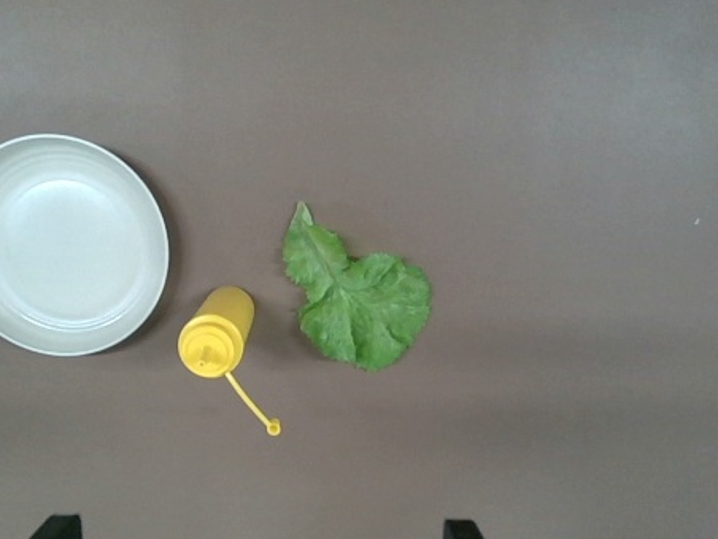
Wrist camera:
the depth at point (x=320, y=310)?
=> about 0.566 m
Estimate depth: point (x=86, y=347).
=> about 0.543 m
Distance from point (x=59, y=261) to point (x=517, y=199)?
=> about 0.426 m
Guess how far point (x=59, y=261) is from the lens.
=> about 0.547 m
